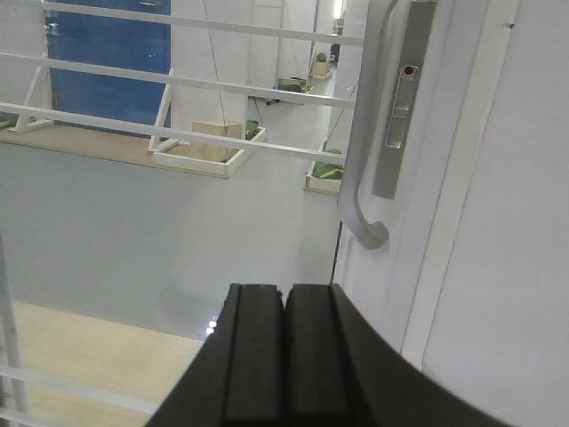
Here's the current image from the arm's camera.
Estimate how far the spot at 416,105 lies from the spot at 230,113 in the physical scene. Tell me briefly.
It's about 0.213 m.
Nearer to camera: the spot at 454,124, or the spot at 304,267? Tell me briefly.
The spot at 454,124 is nearer the lens.
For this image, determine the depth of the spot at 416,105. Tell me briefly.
Looks like 0.481 m.
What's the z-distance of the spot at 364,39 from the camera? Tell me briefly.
Approximately 0.440 m.
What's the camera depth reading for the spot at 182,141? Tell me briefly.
I'd estimate 0.544 m.
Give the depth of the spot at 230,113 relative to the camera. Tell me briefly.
It's roughly 0.523 m from the lens.
